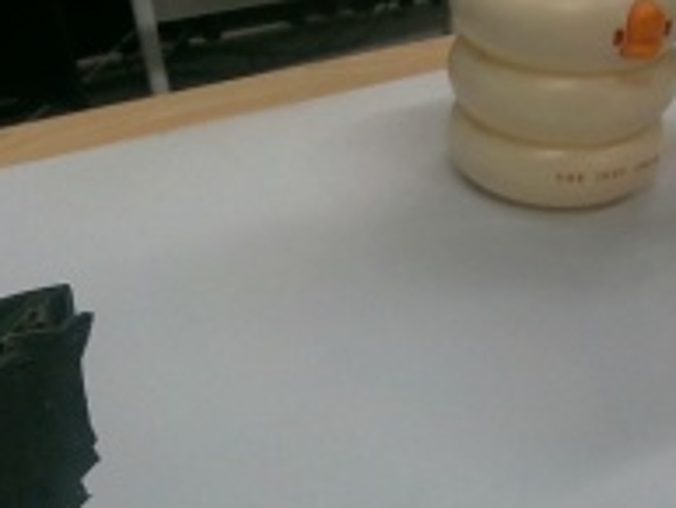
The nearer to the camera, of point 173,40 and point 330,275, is point 330,275.
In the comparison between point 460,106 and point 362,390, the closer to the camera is point 362,390.
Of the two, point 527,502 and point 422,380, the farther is point 422,380.
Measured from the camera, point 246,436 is 10 inches away.
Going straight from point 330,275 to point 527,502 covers 5 inches.
